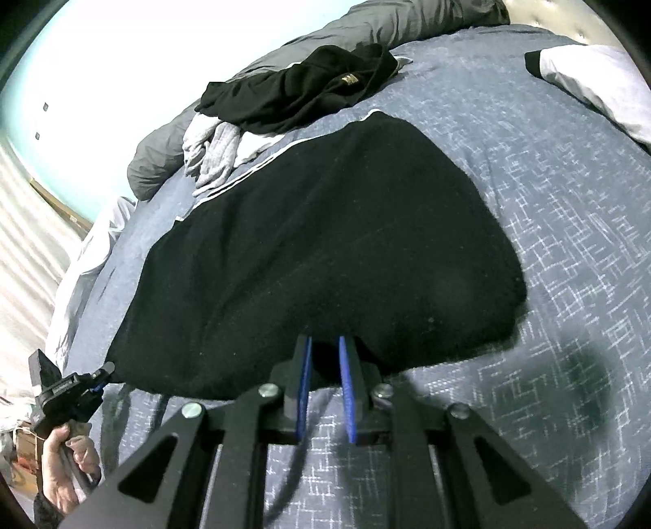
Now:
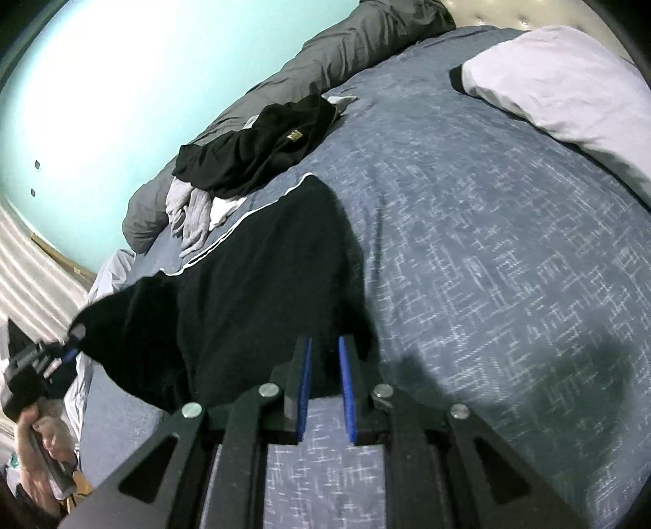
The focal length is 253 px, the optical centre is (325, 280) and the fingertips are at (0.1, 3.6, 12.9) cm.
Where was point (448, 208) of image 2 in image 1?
[555, 166]
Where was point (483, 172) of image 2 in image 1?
[578, 144]
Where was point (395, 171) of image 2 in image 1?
[485, 123]
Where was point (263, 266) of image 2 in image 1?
[330, 190]
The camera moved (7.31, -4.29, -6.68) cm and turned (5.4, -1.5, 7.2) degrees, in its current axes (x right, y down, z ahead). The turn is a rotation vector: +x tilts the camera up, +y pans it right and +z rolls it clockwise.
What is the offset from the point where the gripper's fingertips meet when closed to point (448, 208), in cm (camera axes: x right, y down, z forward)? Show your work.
Same point in image 1: (555, 166)
Lens distortion: too large to triangulate
Depth ≈ 19.3 cm
Right of the camera ≈ 10.7 cm
Down from the camera ≈ -6.3 cm
From the fingertips = (right, down, depth) − fingertips = (10.7, -6.3, 19.3) − (0.1, 3.6, 12.9) = (10.6, -9.9, 6.4) cm
Between the fingers? no
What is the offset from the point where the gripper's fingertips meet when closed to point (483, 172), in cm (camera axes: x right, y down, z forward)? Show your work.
Same point in image 1: (578, 144)
Lens distortion: too large to triangulate
Depth ≈ 18.4 cm
Right of the camera ≈ 14.6 cm
Down from the camera ≈ -10.1 cm
From the fingertips = (right, down, depth) − fingertips = (14.6, -10.1, 18.4) − (0.1, 3.6, 12.9) = (14.5, -13.7, 5.5) cm
Between the fingers? no
